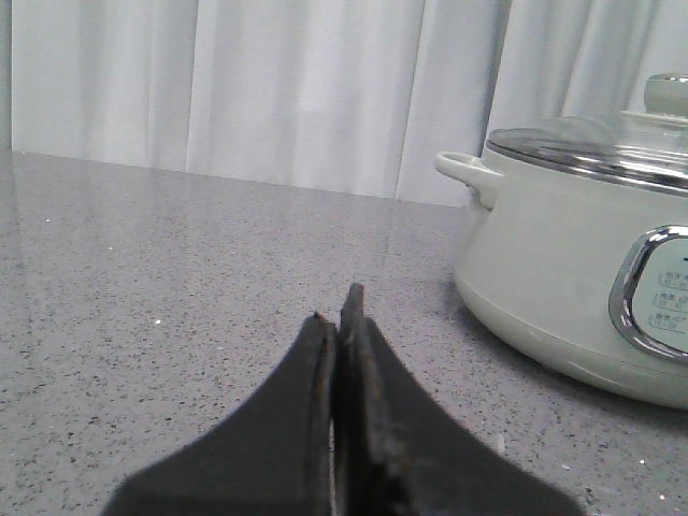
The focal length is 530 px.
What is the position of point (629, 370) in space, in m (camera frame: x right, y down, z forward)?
(0.156, 0.075, 0.292)

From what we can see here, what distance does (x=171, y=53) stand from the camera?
72.6 centimetres

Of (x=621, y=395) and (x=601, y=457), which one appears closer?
(x=601, y=457)

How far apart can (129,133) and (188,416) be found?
1.985 feet

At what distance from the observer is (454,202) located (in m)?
0.79

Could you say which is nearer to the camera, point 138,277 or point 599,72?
point 138,277

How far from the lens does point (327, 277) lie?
456 mm

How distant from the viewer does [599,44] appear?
714 mm

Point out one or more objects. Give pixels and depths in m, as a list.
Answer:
- grey stone counter (160, 323): 0.346 m
- pot (569, 280): 0.303 m

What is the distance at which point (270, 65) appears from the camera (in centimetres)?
73.5

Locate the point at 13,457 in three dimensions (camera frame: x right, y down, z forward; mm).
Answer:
(-138, 93, 221)

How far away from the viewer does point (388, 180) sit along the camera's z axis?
783 millimetres

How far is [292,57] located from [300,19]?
4.9 cm

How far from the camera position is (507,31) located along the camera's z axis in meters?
0.70

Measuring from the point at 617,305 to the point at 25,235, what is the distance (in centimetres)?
46.8

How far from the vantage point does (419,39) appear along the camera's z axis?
0.71 metres

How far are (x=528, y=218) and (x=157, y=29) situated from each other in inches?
23.56
